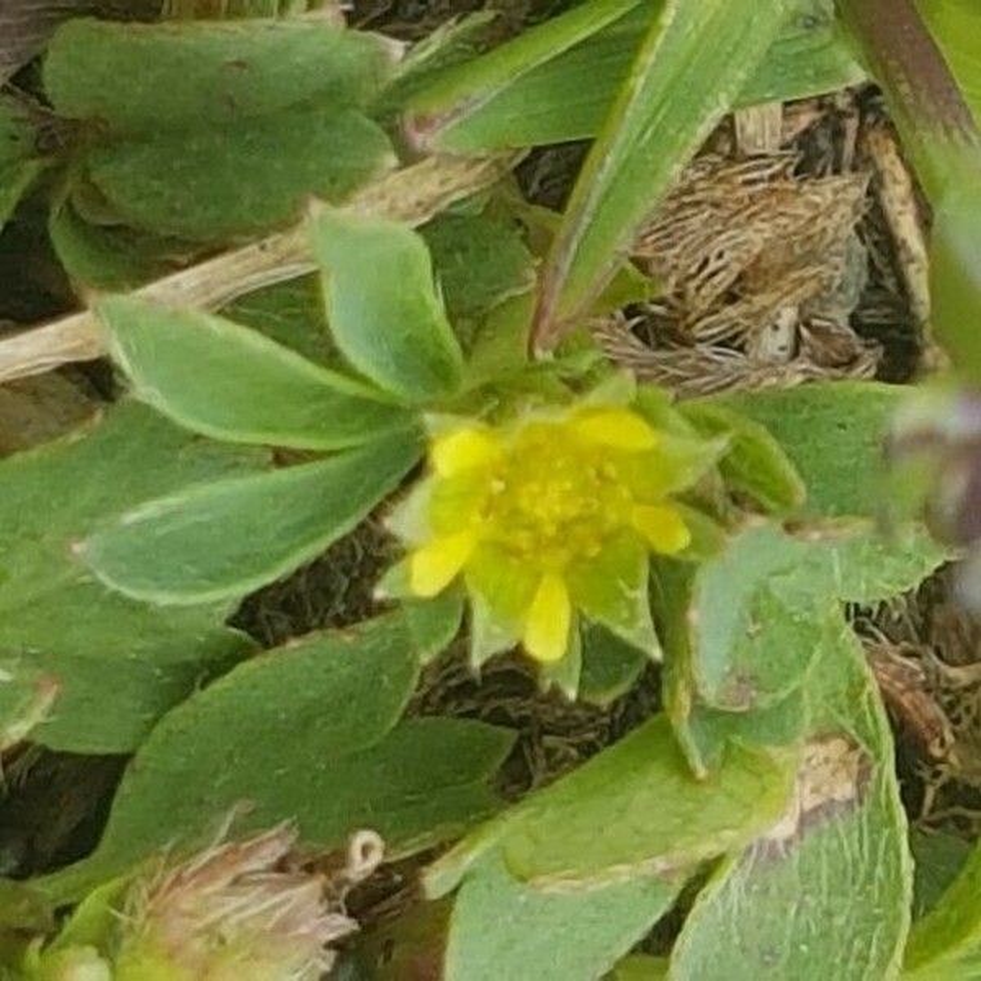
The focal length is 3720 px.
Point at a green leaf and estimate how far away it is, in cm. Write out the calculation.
Location: (301, 757)
Edge pixels: (43, 882), (504, 731)
Size in pixels = sqrt((504 - 43)^2 + (882 - 731)^2) = 485 px
True size ≈ 1.3 cm
Depth = focal length * true size / size in pixels = 3720 * 1.3 / 485 = 10.0 cm
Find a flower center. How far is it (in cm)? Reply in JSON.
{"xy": [555, 499], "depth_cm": 9.2}
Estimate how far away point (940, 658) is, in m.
0.107
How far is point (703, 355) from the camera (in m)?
0.103
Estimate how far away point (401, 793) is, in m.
0.098
